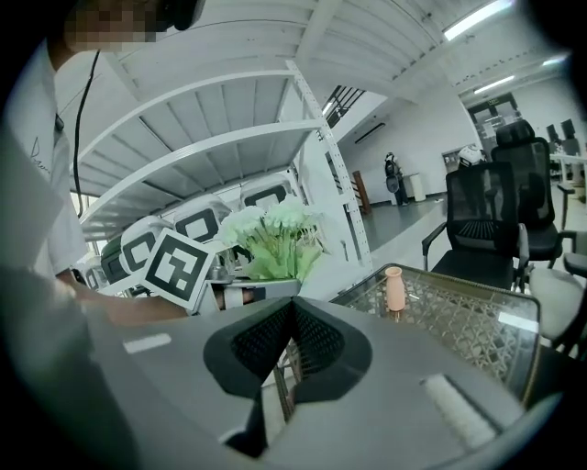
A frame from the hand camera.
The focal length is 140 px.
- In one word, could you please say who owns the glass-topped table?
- Unknown
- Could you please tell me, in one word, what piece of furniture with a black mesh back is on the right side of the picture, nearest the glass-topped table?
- Chair
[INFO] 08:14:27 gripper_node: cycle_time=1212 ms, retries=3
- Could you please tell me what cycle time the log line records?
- The log line records a cycle time of 1212 ms.
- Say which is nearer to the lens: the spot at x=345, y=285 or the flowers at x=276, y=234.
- It looks like the flowers at x=276, y=234 is nearer.
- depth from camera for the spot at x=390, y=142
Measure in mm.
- The spot at x=390, y=142 sits about 2936 millimetres away.
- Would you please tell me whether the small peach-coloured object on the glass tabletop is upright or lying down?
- It is upright.
